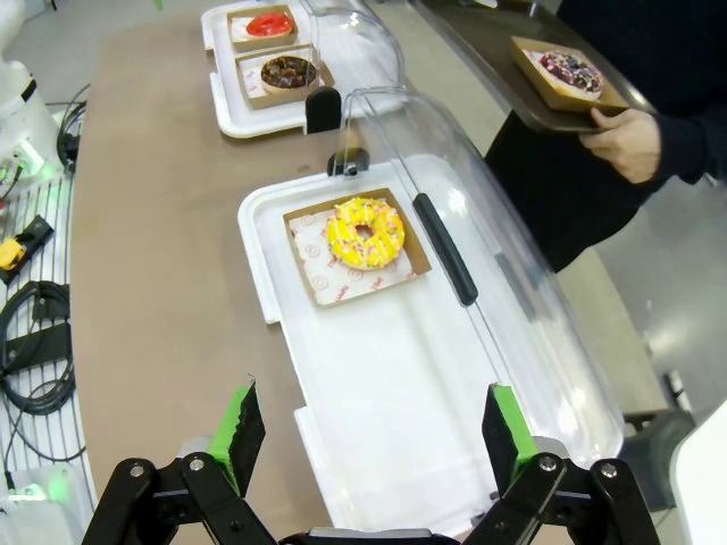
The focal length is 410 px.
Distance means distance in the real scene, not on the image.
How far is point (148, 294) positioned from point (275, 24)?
1.844 ft

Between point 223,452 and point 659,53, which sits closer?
point 223,452

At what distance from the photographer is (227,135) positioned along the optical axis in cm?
58.4

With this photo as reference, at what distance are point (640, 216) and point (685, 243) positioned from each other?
366mm

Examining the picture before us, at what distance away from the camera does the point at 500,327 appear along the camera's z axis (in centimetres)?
28.6

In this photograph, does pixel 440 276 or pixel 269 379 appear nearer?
pixel 269 379

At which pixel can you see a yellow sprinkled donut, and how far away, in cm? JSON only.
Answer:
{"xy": [364, 233], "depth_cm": 49.1}

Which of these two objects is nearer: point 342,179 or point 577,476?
point 577,476

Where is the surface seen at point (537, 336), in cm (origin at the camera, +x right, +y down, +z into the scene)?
(13.4, 4.3, 29.6)

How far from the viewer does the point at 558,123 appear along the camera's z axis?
394mm

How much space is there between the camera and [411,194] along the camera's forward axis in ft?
1.08

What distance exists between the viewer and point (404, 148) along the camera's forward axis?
1.194ft

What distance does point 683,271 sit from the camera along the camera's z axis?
1737 mm

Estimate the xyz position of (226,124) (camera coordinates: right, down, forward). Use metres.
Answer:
(-0.203, -0.232, 0.557)

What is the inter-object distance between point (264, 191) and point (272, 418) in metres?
0.28

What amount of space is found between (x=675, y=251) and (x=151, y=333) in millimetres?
2387

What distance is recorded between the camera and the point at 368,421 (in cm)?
41.9

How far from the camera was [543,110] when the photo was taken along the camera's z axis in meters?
0.40
